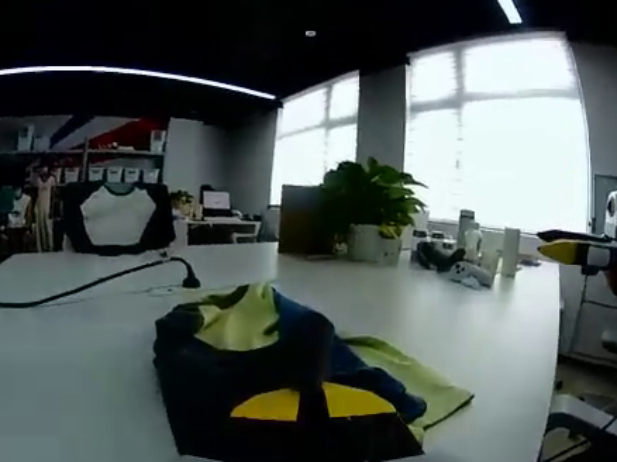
Operator: Which one is deeper in the image, the spot at pixel (224, 154) or the spot at pixel (503, 313)?
Robot: The spot at pixel (224, 154)
Operator: Can you measure the spot at pixel (131, 252) to the spot at pixel (526, 244)? Use feet. Roughly is fine.
Robot: 8 feet
Operator: Give me the range from the camera to the spot at pixel (531, 89). Use feet. Roughly is fine.
Robot: 6 feet
Operator: How far from the spot at pixel (421, 104) is the spot at pixel (503, 313)? Use feet. Roughly is fine.
Robot: 9 feet
Operator: How far apart are the spot at pixel (224, 154) and the spot at pixel (536, 223) in real space, point to point? Use feet. Roughly is fine.
Robot: 17 feet
Operator: I want the one farther from the camera, the spot at pixel (526, 244) or the spot at pixel (131, 252).
Robot: The spot at pixel (526, 244)
Operator: Checking: how far is the spot at pixel (421, 104) from my camera right now? Use feet. Roughly is fine.
Robot: 9 feet
Operator: Along the viewing direction, how far away is the spot at pixel (536, 223)? Use feet. Roughly is fine.
Robot: 6 feet
